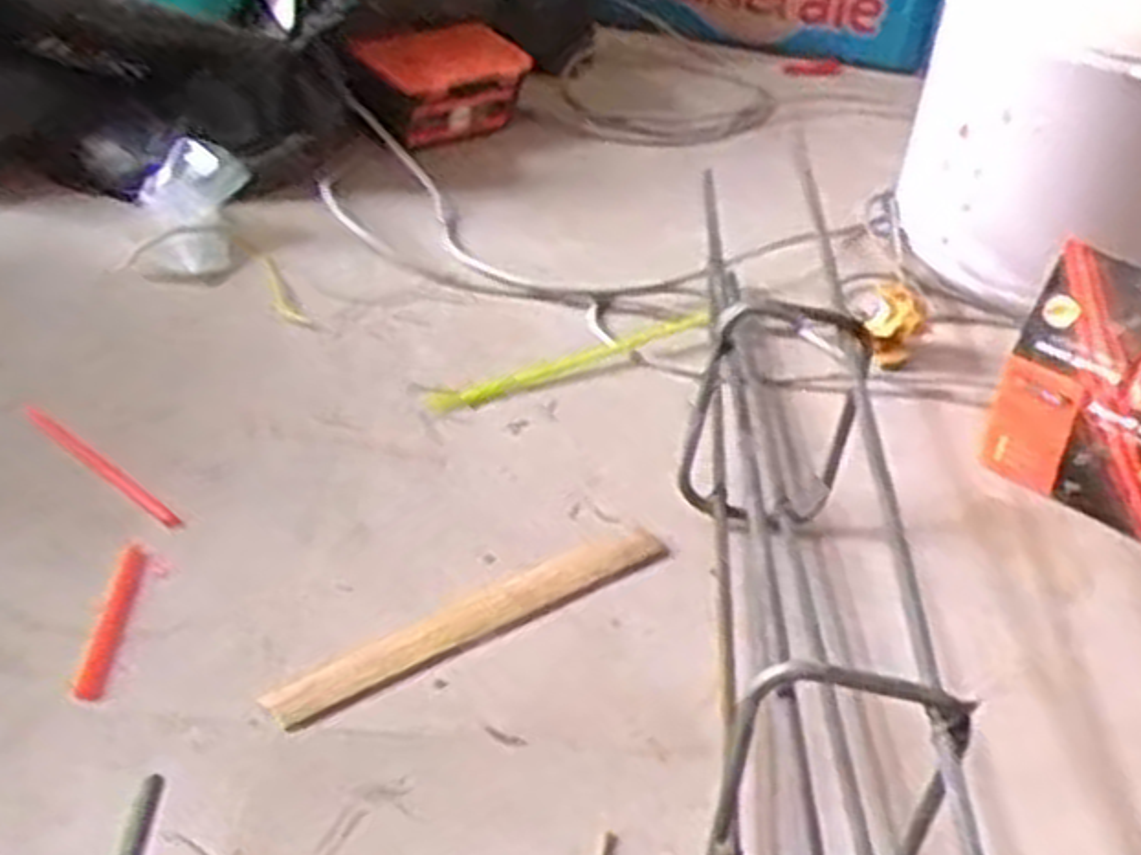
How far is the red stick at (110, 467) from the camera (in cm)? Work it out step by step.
Opposite edges: (25, 407), (180, 526)
True span ≈ 11.1 cm
Span in pixels = √((180 - 25)² + (526 - 407)²) = 195 px
Focal length ≈ 1460 px
Depth = focal length · true span / span in pixels = 1460 · 11.1 / 195 = 83.1 cm
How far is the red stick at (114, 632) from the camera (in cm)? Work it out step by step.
Opposite edges: (137, 544), (83, 701)
True span ≈ 8.1 cm
Span in pixels = √((137 - 83)² + (701 - 544)²) = 166 px
Depth = focal length · true span / span in pixels = 1460 · 8.1 / 166 = 71.2 cm
